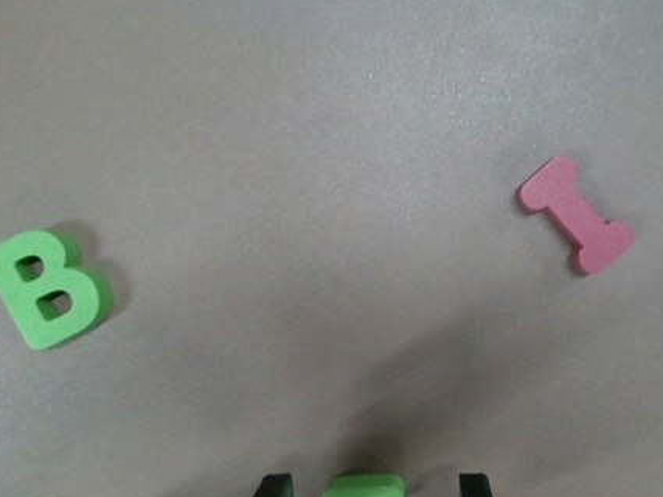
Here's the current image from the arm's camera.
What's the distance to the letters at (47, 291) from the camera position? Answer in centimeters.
16cm from the camera.

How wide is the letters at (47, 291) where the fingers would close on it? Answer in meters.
Around 0.02m, I'd say.

